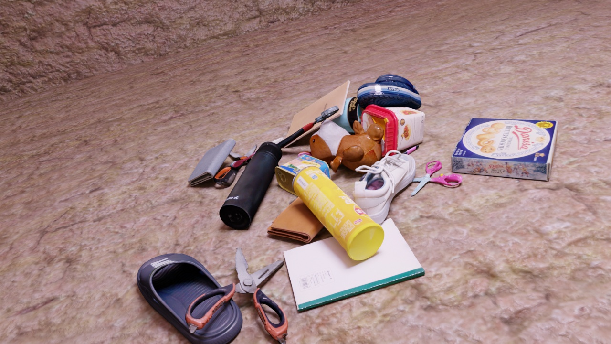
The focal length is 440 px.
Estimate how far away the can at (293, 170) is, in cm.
98.6
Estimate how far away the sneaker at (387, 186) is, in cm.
87.2
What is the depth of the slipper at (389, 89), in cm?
112.1
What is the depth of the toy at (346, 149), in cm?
101.8
